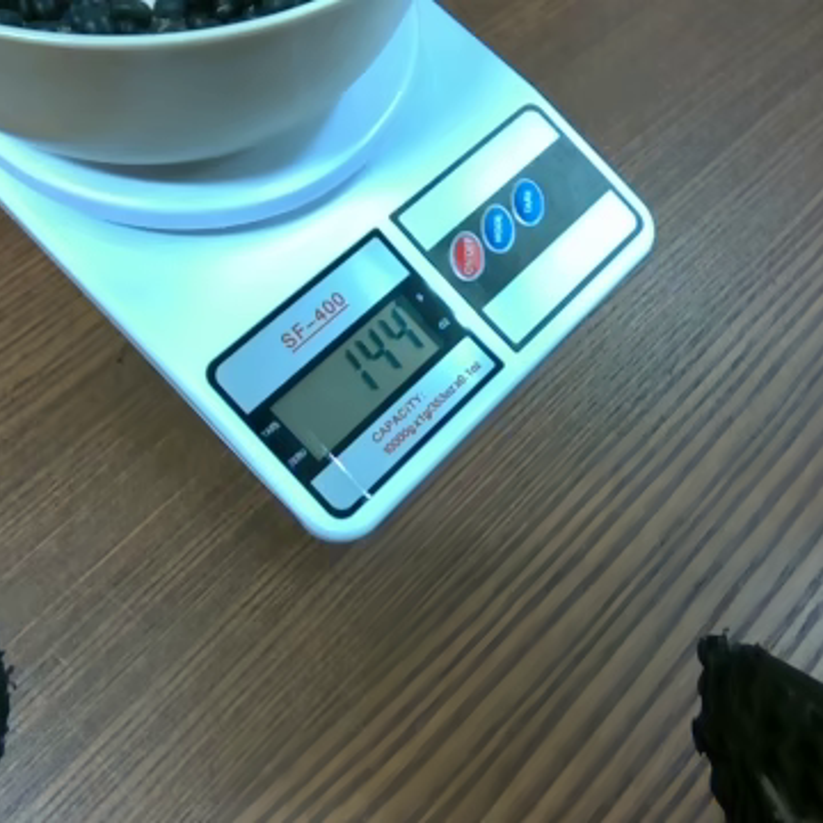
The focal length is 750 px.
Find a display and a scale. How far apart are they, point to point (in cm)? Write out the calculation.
Display: pixel (369, 366), depth ≈ 20.9 cm
Scale: pixel (348, 273), depth ≈ 21.4 cm
Gap in the image plane ≈ 2.8 cm
Depth gap = 21.4 − 20.9 = 0.5 cm
Distance = √(gap in the image plane² + depth gap²) = √(2.8² + 0.5²) = 2.8 cm
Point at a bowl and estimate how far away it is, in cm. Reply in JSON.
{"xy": [120, 99], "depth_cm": 14.5}
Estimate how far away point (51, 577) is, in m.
0.201
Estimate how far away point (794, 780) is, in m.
0.079
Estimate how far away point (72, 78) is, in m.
0.138
